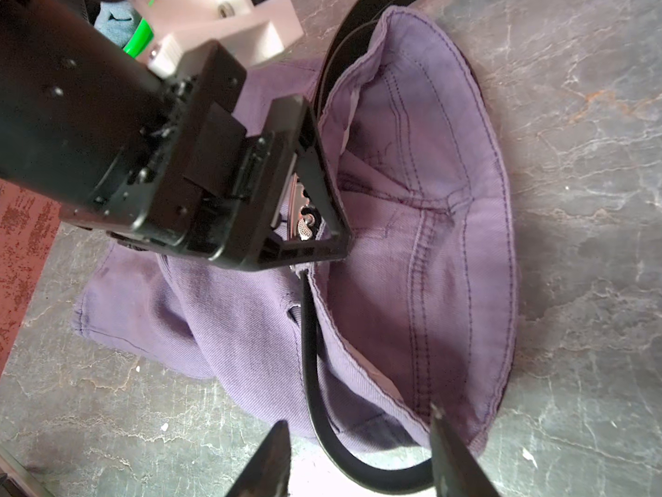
Right or left: which way to slide the gripper toward the belt at [310, 356]?
Going by the photo, left.
From the tips of the fingers, how far forward along the approach axis is the belt at [310, 356]? Report lengths in mm.
74 millimetres forward.
